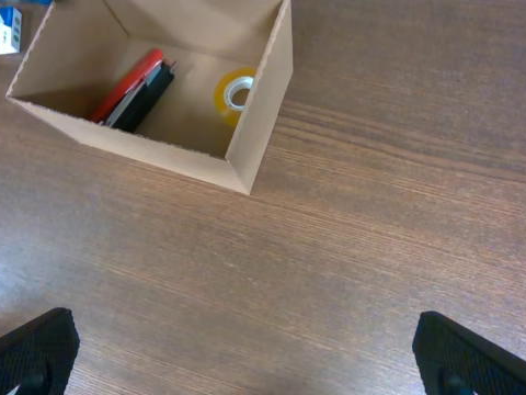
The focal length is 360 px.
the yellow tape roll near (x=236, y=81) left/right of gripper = Left
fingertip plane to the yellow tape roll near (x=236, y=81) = 287 millimeters
